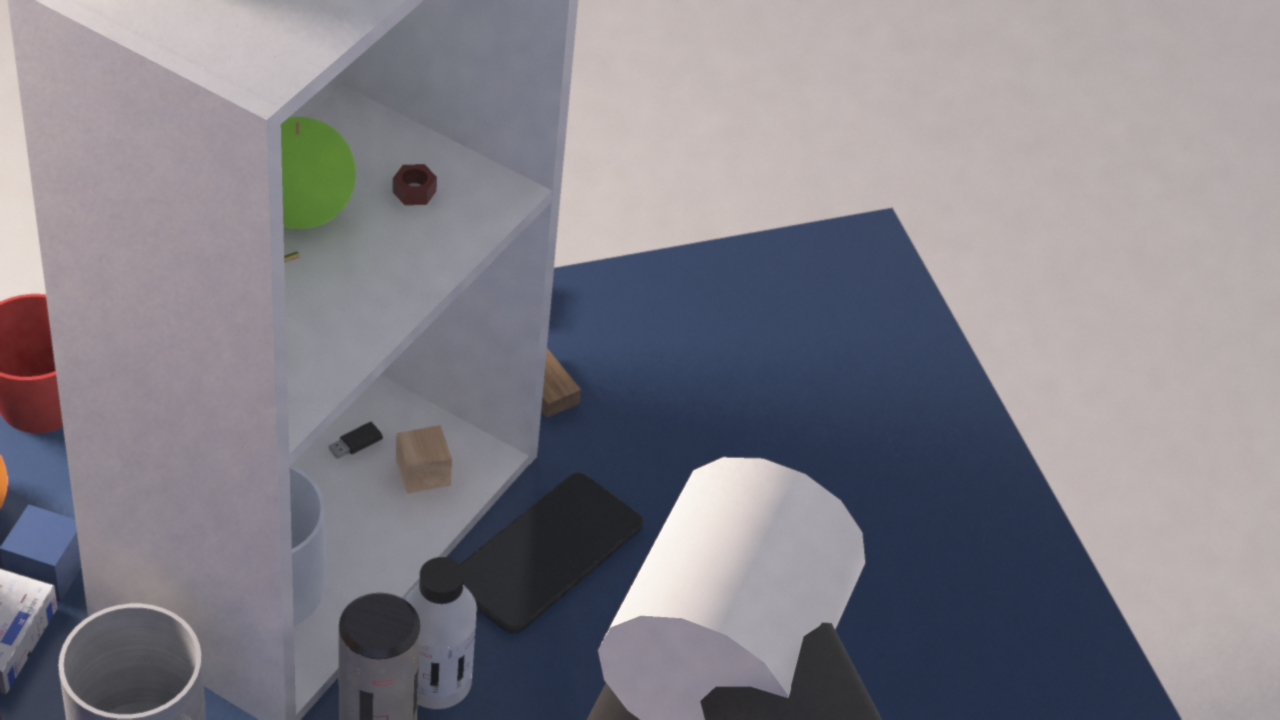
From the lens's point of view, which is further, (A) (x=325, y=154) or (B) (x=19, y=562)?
(B) (x=19, y=562)

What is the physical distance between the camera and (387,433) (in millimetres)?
1848

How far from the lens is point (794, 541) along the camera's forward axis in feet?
3.841

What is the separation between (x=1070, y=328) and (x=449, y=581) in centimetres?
146.0

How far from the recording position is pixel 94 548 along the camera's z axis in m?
1.655

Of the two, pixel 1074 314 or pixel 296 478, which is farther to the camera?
pixel 1074 314

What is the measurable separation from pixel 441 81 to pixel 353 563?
36.7cm

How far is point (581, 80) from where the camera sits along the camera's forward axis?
314.1 cm

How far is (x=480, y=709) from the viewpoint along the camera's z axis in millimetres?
1701

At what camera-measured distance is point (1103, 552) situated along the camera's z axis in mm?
2687

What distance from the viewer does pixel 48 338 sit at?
184.8 centimetres

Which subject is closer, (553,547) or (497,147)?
(497,147)

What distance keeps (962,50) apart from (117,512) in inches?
74.54

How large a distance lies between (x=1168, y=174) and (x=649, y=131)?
67.1 centimetres

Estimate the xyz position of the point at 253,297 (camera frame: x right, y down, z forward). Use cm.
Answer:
(-21.7, -3.5, 135.9)

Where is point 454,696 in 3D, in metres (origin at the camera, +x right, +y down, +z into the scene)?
(-0.130, 0.235, 1.693)

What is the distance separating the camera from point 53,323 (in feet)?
4.916
